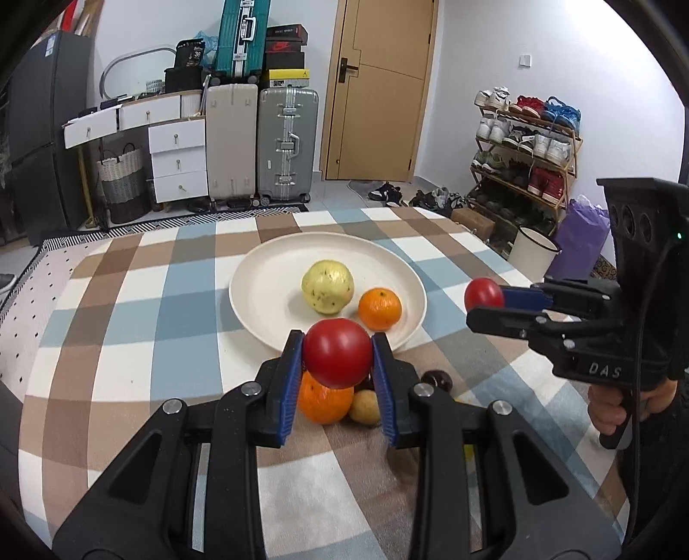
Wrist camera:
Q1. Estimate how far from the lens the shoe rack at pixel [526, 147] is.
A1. The camera is 131.7cm from the shoe rack at pixel [526, 147].

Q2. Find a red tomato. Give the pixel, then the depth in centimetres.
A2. [337, 356], 10.1cm

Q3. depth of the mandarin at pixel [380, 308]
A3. Depth: 29.1cm.

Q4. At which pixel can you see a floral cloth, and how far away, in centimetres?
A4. I can't answer that: there isn't a floral cloth in the photo.

